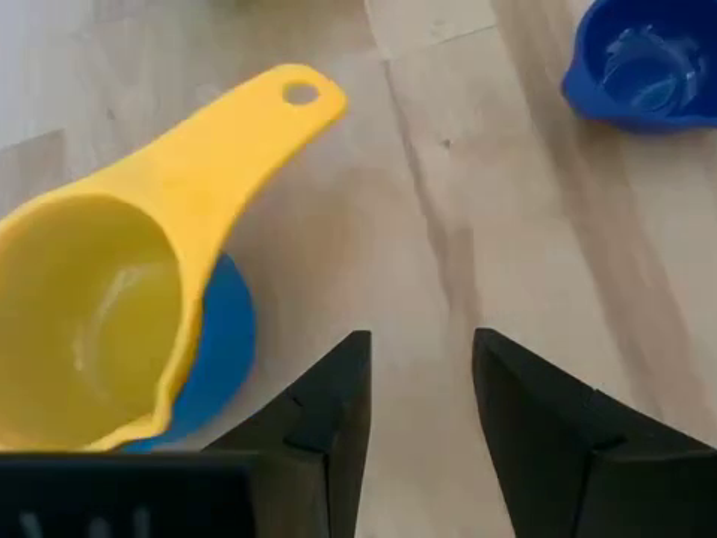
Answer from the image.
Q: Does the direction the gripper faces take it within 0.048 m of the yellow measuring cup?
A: nope
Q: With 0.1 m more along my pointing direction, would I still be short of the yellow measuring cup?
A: nope
